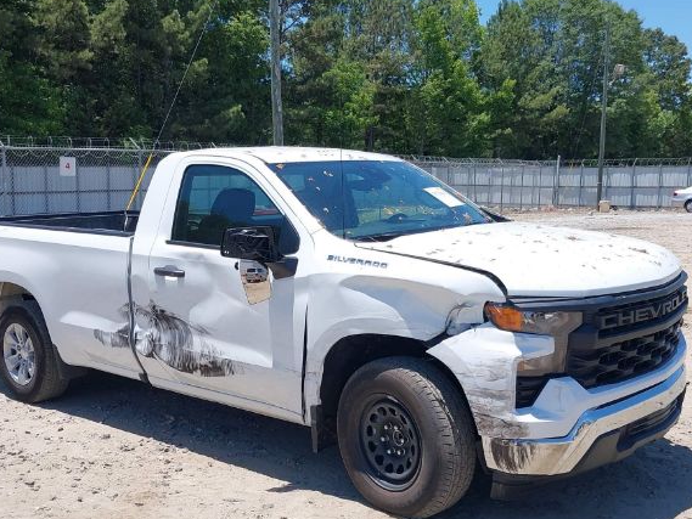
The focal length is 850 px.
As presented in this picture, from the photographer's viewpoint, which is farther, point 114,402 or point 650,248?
point 114,402

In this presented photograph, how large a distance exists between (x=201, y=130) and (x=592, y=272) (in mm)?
37052

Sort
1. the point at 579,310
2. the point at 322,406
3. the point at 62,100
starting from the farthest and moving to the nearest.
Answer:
the point at 62,100 → the point at 322,406 → the point at 579,310

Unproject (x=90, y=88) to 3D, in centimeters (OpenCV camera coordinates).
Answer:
(-1177, -789, 3941)

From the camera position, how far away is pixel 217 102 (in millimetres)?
41271

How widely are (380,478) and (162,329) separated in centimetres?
185

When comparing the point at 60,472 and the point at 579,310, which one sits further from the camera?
the point at 60,472

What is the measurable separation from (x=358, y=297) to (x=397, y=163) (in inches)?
69.9

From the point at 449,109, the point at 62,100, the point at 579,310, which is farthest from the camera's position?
the point at 449,109

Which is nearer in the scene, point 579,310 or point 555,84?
point 579,310

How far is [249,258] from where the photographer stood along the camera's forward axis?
476 cm

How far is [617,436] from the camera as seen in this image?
4270 mm

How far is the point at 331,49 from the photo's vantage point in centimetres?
5239

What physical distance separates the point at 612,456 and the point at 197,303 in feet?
8.64

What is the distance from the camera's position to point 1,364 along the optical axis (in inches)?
276

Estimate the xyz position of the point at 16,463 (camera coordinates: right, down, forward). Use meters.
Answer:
(-2.14, 1.33, 5.48)

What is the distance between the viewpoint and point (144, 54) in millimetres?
38124

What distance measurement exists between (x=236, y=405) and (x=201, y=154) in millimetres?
1683

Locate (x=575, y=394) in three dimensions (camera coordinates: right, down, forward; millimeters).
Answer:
(1114, 654, 4073)

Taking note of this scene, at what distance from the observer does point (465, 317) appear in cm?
419

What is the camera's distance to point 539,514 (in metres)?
4.71

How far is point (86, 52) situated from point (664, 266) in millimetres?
35051

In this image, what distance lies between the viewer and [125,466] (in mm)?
5471
